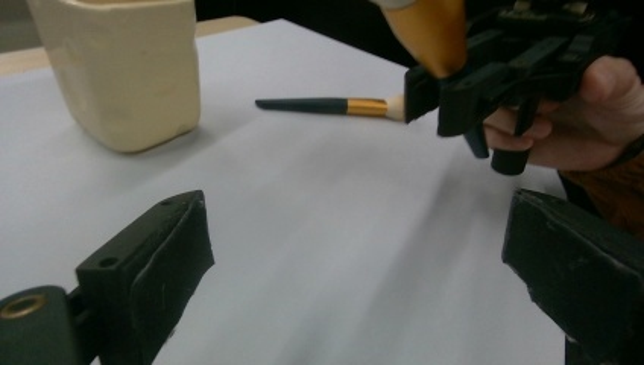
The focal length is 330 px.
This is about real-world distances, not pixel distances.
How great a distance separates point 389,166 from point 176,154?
0.186 meters

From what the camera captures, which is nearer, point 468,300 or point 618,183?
point 468,300

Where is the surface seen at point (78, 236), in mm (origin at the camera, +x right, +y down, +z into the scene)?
(-147, 32, 196)

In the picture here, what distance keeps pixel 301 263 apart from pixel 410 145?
193 millimetres

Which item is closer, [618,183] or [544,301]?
[544,301]

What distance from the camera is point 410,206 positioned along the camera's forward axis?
0.272 meters

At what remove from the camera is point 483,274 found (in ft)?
0.755

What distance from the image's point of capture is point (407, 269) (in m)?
0.222

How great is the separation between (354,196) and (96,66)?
0.198m

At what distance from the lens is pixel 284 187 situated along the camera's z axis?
0.261m

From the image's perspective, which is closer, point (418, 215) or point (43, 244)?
point (43, 244)

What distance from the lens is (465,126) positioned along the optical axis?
14.5 cm

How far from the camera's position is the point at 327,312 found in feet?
0.618

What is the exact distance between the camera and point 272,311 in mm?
184

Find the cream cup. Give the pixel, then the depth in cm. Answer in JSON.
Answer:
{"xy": [120, 69], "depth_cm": 21.0}

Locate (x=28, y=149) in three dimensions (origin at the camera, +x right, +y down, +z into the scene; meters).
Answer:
(-0.217, -0.024, 0.241)

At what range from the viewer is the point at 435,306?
0.204 m

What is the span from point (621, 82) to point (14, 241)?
331 mm
